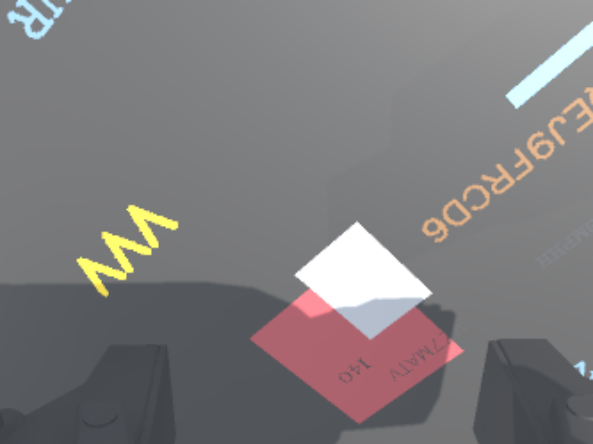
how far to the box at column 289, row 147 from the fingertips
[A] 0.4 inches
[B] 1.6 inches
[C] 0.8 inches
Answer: B
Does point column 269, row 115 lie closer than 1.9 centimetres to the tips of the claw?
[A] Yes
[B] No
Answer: B
